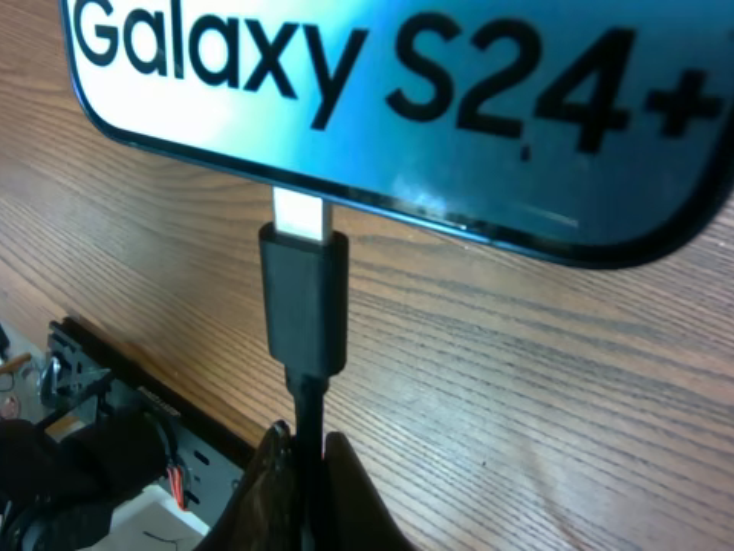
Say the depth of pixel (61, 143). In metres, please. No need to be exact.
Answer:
about 0.40m
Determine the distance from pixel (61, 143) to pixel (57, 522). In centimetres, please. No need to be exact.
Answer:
about 30cm
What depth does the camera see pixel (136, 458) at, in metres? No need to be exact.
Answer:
about 0.34m
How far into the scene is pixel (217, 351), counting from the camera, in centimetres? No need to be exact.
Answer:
about 37cm
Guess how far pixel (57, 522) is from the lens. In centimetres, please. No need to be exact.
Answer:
about 27cm
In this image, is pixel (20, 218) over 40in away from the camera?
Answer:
nope
